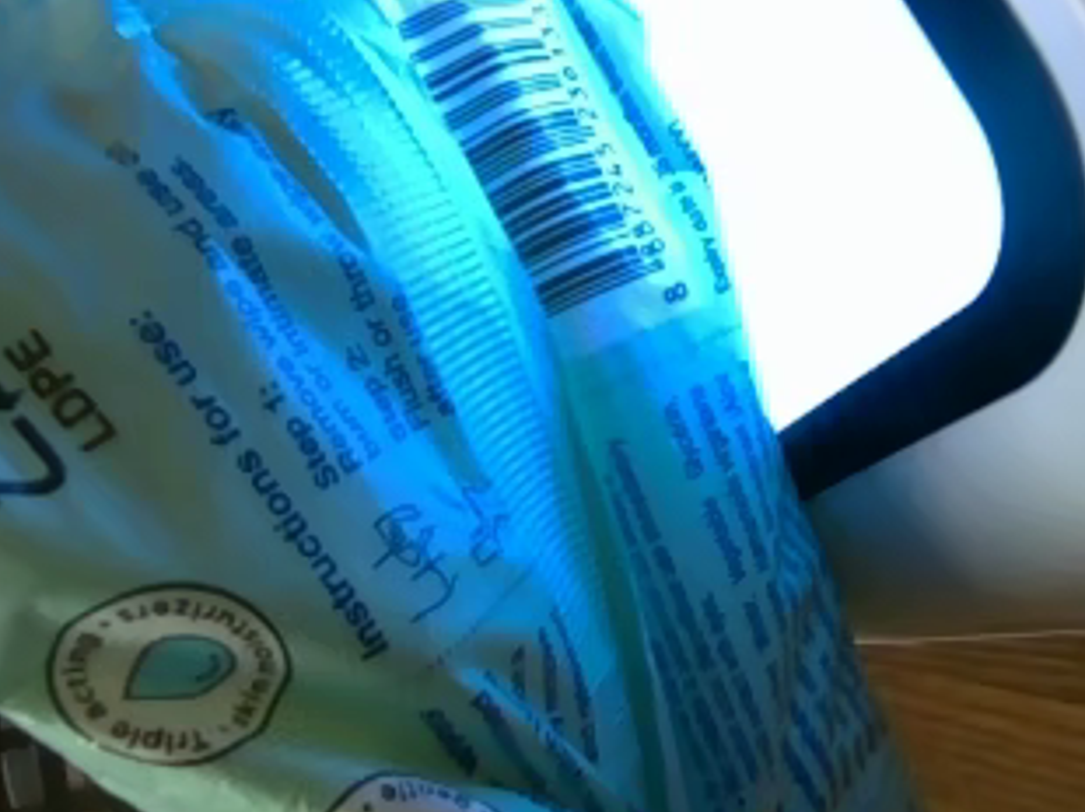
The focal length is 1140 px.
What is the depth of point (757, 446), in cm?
9.9
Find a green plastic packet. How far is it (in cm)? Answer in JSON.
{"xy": [173, 295], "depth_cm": 7.5}
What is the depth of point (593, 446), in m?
0.094
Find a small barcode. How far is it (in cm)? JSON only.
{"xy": [498, 75], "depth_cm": 9.3}
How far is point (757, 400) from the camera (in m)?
0.100
